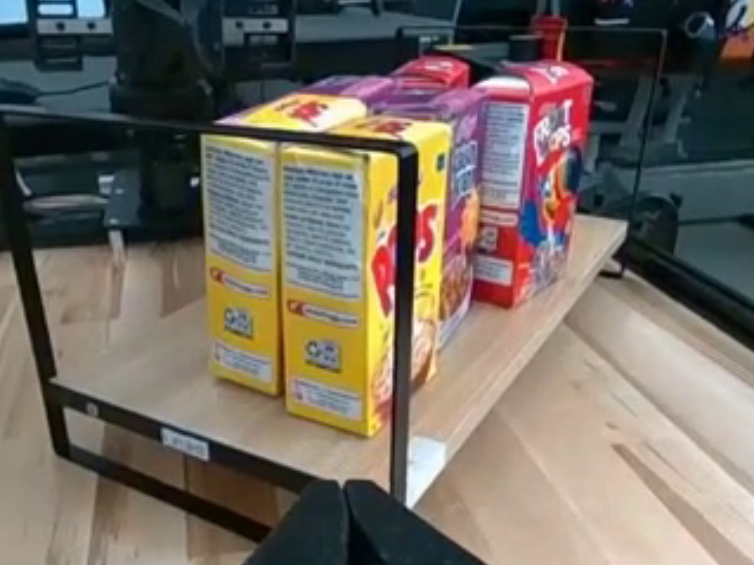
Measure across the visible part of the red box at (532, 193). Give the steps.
Real size ≈ 12.9 cm
Edge pixels: (531, 297), (534, 65)
Apparent size = √((534 - 531)² + (297 - 65)²) = 232 px
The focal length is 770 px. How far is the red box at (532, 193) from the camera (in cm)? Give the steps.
Distance = focal length × real size / apparent size = 770 × 12.9 / 232 = 42.8 cm
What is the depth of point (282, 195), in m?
0.298
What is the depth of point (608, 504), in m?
0.356
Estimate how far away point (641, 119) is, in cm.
321.5
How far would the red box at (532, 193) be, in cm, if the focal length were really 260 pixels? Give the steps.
Distance = focal length × real size / apparent size = 260 × 12.9 / 232 = 14.5 cm
